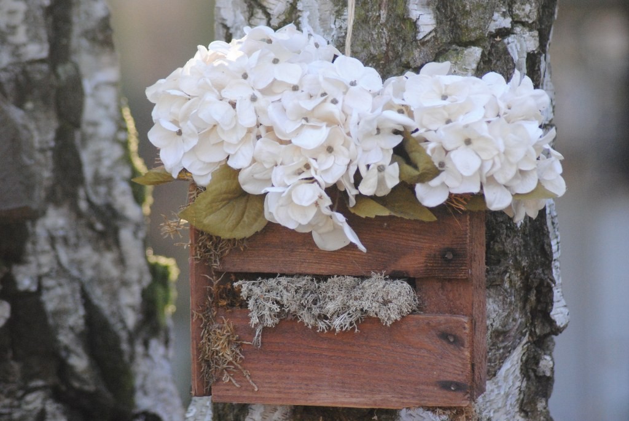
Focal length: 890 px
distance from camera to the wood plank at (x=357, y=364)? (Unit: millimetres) 752 millimetres.
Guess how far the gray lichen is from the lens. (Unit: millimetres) 743 millimetres.
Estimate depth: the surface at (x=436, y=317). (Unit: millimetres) 739 millimetres.
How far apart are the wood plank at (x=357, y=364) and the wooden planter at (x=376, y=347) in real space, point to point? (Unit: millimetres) 22 millimetres.
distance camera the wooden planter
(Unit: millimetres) 749 millimetres.
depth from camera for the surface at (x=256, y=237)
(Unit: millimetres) 748 millimetres.
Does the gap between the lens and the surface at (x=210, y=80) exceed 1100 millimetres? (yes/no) No.
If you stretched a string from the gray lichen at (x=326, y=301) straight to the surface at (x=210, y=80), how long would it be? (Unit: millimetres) 205 millimetres.
